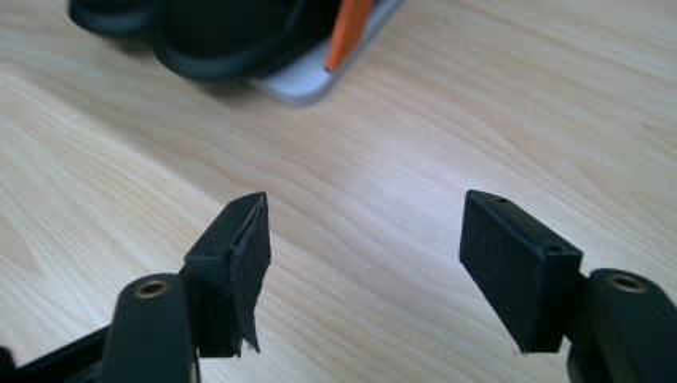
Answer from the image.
<question>Say the depth of the shoes at (x=222, y=32). In m, please. Return JSON.</question>
<answer>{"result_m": 0.226}</answer>
<question>Which is the more faraway one, the spot at pixel (x=248, y=209) or the spot at pixel (x=107, y=56)? Return JSON.</question>
<answer>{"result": "spot at pixel (x=107, y=56)"}</answer>
<question>How much farther off is the spot at pixel (x=246, y=153) than the spot at pixel (x=157, y=300)? In m, please. Return JSON.</question>
<answer>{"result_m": 0.164}</answer>
<question>What's the camera's distance to the spot at pixel (x=566, y=227)? In m, please. Return JSON.</question>
<answer>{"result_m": 0.197}</answer>
<question>Quick one: the spot at pixel (x=452, y=225) nearer the lens than the spot at pixel (x=435, y=90)? Return JSON.</question>
<answer>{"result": true}</answer>
